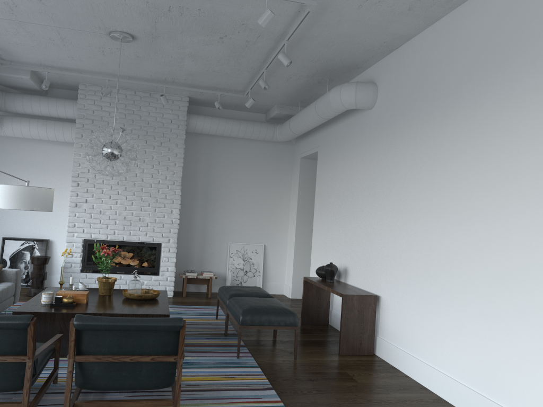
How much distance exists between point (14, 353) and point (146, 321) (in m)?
0.75

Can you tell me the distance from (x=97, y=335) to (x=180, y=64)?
410 cm

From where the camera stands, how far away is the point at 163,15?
4.54 m

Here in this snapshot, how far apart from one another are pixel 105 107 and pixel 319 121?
337 cm

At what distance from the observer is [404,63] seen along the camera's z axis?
479 centimetres

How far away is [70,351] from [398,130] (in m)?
3.61

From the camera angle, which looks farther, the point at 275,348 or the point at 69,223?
the point at 69,223

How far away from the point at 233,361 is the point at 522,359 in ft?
7.80

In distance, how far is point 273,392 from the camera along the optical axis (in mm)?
3583

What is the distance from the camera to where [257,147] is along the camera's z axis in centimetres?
844

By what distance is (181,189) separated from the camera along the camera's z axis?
24.7ft

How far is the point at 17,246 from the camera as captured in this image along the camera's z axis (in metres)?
7.42

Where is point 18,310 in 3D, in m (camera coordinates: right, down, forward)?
(-2.17, 0.92, 4.03)

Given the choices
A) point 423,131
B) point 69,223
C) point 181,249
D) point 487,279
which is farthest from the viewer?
point 181,249

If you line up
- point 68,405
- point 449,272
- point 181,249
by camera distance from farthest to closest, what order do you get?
1. point 181,249
2. point 449,272
3. point 68,405

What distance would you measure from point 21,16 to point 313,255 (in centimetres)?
476

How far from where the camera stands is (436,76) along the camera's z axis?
4.21 metres

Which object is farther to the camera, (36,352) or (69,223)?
(69,223)

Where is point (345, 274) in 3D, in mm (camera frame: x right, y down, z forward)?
(923, 890, 5866)

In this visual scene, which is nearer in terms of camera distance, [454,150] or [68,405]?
[68,405]

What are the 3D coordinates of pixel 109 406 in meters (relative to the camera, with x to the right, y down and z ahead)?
(-1.01, 1.26, 2.92)

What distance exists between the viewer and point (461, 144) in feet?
12.4

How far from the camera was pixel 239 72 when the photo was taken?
242 inches
